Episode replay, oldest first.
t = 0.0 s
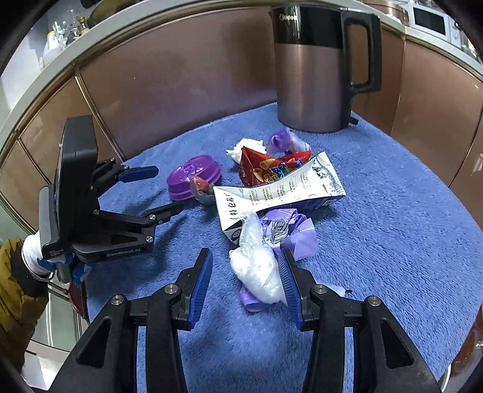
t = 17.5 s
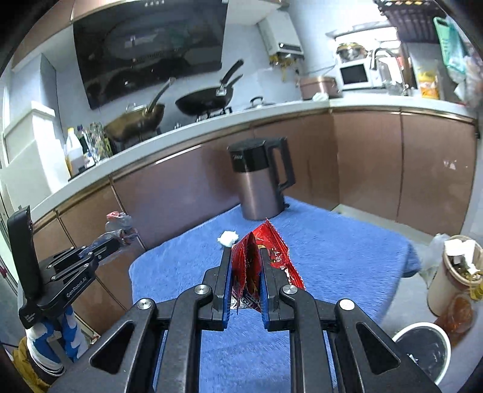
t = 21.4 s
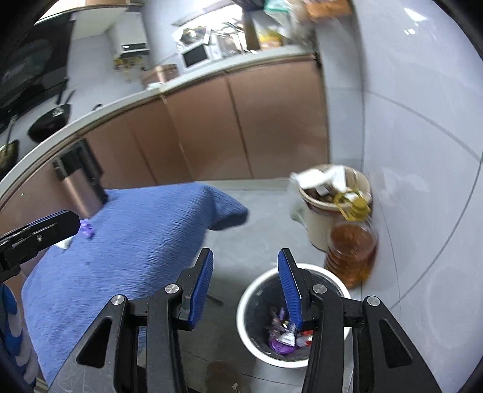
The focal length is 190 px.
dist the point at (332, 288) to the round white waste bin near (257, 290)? 0.179 metres
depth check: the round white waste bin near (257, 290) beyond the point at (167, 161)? No
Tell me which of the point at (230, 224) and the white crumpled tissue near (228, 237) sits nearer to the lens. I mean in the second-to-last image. The white crumpled tissue near (228, 237)
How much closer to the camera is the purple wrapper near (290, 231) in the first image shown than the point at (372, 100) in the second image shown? 0.537 metres
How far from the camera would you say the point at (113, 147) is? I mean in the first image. 0.355 metres
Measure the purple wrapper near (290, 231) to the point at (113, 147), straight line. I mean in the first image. 0.445 metres
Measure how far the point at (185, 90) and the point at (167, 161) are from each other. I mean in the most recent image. 0.452 metres
